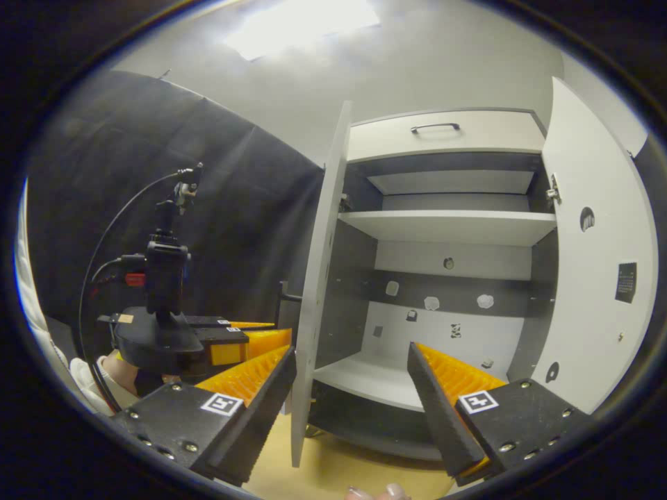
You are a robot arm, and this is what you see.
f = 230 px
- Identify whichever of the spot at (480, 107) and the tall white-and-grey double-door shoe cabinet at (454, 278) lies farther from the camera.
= tall white-and-grey double-door shoe cabinet at (454, 278)
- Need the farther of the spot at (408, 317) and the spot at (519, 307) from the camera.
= spot at (408, 317)
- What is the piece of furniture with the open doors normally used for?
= It is normally used for storing things on shelves behind closed doors.
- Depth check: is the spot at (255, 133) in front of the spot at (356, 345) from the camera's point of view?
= nope
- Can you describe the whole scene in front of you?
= A white and grey cabinet stands with both doors open, showing its shelves and some small patches or stickers on its back panel and right door. My gripper jaws with orange inner parts are in the foreground, and another black and orange gripper device is on the left. Dark sheeting hangs behind it, and a bright light shines from the ceiling.
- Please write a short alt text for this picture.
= A fisheye view from a gripper facing an open white and grey cabinet, with a second gripper at the left.
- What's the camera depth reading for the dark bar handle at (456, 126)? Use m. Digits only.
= 0.364
